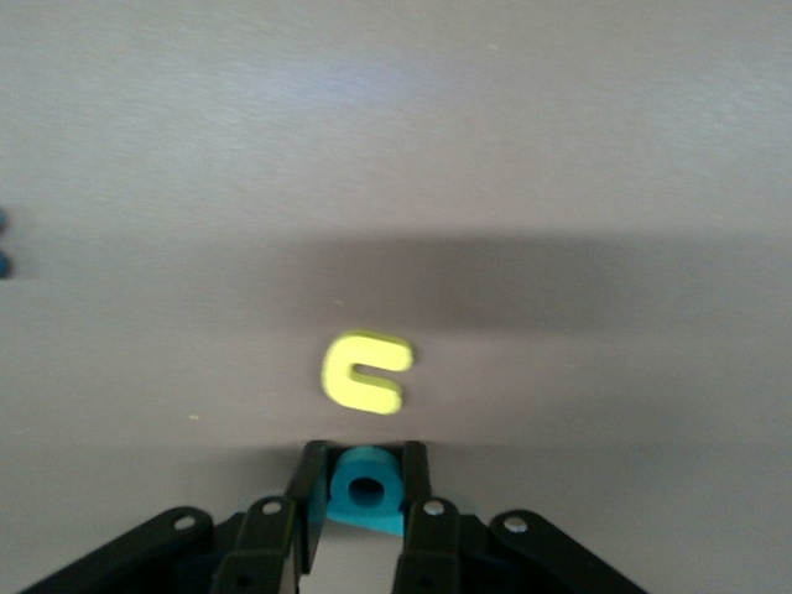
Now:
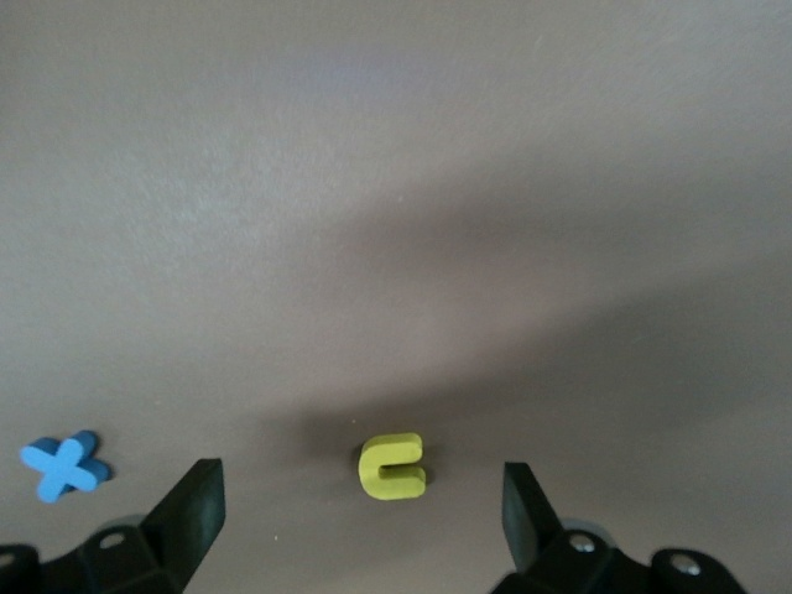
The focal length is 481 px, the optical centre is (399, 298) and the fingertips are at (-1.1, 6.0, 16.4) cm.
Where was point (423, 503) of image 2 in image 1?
[386, 425]
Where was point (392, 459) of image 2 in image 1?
[370, 360]
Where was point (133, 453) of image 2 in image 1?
[44, 252]
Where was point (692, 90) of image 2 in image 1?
out of view
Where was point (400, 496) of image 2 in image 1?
[365, 407]
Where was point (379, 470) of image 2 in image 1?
[348, 368]
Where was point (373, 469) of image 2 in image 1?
[342, 364]
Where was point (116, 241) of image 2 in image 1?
out of view
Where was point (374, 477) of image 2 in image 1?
[340, 373]
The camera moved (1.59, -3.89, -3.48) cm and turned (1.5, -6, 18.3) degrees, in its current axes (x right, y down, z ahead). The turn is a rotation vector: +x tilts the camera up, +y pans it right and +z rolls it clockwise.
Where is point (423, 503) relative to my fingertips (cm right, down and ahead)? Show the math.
Same point in image 1: (386, 425)
Lens distortion: small
With the camera's turn undone = (386, 425) rotated by (-1.5, 6, -18.3) degrees = (479, 429)
Disparity in y = 429 − 503 = -74 px
Pixels from centre = 429 − 298 = 131 px
Depth = (focal length × move down − pixels from centre × move ahead) ÷ disparity = (481 × (-3.89) − 131 × (-3.48)) ÷ (-74) = (-1871.09 − (-455.88)) ÷ (-74) = -1415.21 ÷ (-74) = 19.1 cm
Right of the camera = (x − centre x) × depth ÷ focal length = (423 − 399) × 19.1 ÷ 481 = 1.0 cm
Down from the camera = (y − centre y) × depth ÷ focal length = (503 − 298) × 19.1 ÷ 481 = 8.1 cm
From the fingertips = (right, down, depth) − fingertips = (1.0, 8.1, 19.1) − (-1.1, 6.0, 16.4) = (2.1, 2.1, 2.7) cm
Would closing now pinch that exact spot? no
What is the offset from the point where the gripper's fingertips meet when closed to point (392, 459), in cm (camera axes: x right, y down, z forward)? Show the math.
Same point in image 1: (370, 360)
Lens distortion: small
With the camera's turn undone = (370, 360) rotated by (-1.5, 6, -18.3) degrees = (443, 371)
Disparity in y = 371 − 459 = -88 px
Pixels from centre = 371 − 298 = 73 px
Depth = (focal length × move down − pixels from centre × move ahead) ÷ disparity = (481 × (-3.89) − 73 × (-3.48)) ÷ (-88) = (-1871.09 − (-254.04)) ÷ (-88) = -1617.05 ÷ (-88) = 18.4 cm
Right of the camera = (x − centre x) × depth ÷ focal length = (392 − 399) × 18.4 ÷ 481 = -0.3 cm
Down from the camera = (y − centre y) × depth ÷ focal length = (459 − 298) × 18.4 ÷ 481 = 6.2 cm
From the fingertips = (right, down, depth) − fingertips = (-0.3, 6.2, 18.4) − (-1.1, 6.0, 16.4) = (0.8, 0.2, 2.0) cm
Would closing now pinch that exact spot? no
